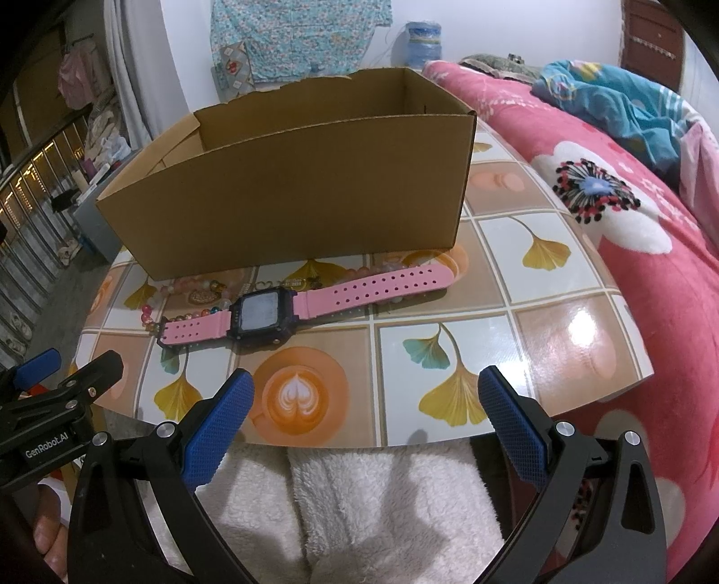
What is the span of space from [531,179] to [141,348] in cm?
43.6

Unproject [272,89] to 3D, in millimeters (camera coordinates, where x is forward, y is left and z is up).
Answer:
(262, 120, 260)

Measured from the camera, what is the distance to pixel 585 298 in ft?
0.54

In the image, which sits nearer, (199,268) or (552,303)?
(552,303)

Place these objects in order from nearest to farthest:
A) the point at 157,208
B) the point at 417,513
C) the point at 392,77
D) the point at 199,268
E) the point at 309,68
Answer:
the point at 417,513, the point at 157,208, the point at 199,268, the point at 392,77, the point at 309,68

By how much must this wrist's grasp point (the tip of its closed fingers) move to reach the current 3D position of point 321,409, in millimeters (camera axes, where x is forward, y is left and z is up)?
(23, 28, -31)

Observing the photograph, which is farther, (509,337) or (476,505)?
(509,337)

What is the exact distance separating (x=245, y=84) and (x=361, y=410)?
86.95 inches

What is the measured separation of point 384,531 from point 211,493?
0.11 m

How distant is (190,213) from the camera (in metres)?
0.17

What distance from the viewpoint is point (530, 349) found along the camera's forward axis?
157mm

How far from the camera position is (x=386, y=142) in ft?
0.46

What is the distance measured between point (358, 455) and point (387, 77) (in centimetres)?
37.9

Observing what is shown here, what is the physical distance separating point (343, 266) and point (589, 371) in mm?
200

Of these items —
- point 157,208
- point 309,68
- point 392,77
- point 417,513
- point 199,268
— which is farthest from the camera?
point 309,68

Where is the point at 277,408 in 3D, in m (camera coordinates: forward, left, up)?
(0.153, 0.055, -0.069)

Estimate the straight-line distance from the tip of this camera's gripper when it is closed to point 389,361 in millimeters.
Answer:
39

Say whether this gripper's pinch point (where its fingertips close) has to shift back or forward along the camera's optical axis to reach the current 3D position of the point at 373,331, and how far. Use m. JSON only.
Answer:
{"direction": "forward", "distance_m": 0.050}

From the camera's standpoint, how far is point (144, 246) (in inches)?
7.34

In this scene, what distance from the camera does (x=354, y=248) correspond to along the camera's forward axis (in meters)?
0.21

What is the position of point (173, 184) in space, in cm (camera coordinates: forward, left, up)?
(14.2, 13.2, 7.5)

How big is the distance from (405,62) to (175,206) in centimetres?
217.3

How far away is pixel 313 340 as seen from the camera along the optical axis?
179mm

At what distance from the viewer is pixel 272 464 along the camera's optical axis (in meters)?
0.14

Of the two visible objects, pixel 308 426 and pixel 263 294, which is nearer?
pixel 308 426

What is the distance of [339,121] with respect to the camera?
12.6cm

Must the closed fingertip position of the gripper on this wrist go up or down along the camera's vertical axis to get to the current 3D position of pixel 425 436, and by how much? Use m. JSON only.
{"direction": "down", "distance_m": 0.043}
